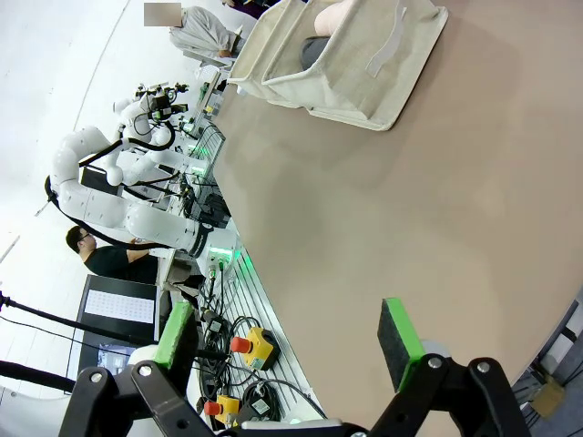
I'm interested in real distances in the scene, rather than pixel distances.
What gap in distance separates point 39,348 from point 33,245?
1495 millimetres

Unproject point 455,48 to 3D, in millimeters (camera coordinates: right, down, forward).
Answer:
(207, -224, 341)

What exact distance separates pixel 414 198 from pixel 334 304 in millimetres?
164

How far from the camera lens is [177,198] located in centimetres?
276.6

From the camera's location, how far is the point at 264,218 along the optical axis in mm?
671

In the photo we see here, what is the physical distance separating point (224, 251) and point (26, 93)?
4.535m

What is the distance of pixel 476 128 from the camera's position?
0.963 feet

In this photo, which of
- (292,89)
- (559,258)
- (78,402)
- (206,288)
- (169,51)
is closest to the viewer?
(78,402)

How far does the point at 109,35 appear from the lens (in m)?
3.486

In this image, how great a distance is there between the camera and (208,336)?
1.079 meters

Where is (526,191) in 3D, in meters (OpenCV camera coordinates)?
(0.200, -0.028, 0.231)

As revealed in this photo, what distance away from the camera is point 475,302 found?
247 mm

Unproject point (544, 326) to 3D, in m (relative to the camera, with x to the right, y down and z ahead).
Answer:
(0.188, 0.076, 0.187)

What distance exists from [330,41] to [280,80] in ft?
0.456

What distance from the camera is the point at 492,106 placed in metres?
0.281

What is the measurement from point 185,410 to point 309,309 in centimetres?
38.1

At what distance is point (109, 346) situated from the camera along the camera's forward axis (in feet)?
3.822

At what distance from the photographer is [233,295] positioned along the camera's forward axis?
103.6 cm

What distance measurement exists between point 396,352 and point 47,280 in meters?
4.187

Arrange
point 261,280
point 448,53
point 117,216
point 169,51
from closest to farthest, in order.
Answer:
point 448,53 < point 261,280 < point 117,216 < point 169,51

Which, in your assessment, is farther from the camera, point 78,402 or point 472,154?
point 472,154

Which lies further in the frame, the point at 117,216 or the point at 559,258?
the point at 117,216

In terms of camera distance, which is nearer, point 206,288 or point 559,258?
point 559,258
